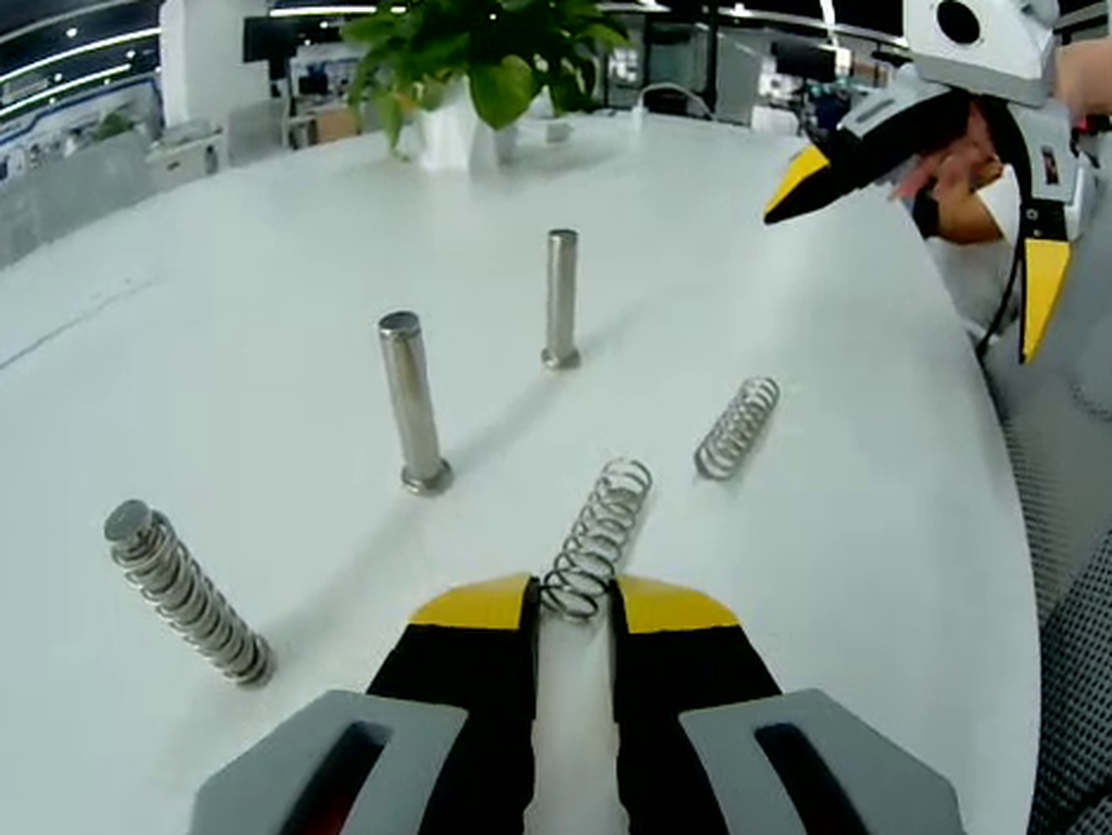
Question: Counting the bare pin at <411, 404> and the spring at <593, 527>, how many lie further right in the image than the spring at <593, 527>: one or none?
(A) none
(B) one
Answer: A

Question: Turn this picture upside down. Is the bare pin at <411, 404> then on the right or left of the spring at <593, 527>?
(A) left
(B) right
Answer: B

